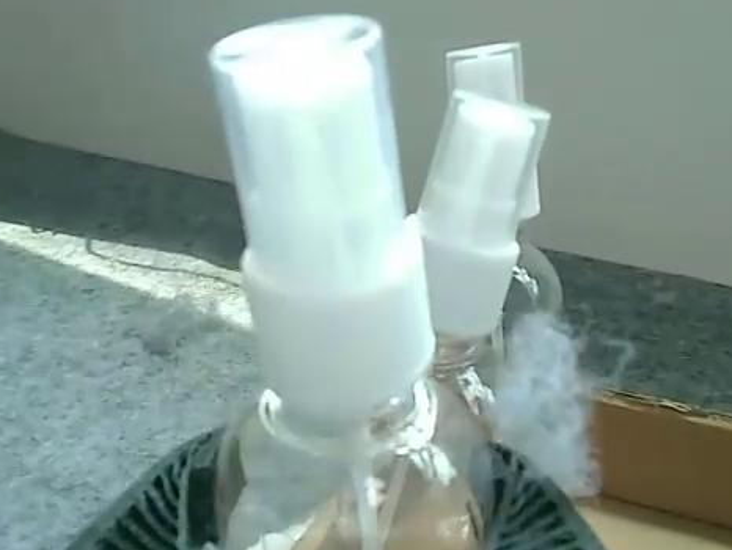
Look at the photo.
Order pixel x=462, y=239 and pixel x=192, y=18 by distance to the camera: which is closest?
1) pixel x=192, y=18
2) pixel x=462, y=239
2
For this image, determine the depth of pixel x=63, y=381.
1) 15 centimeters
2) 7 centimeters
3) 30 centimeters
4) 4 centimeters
3
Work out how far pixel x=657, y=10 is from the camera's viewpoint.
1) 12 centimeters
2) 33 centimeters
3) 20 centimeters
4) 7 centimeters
2
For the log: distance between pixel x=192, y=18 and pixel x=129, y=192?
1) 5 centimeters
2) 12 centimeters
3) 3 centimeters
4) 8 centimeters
2
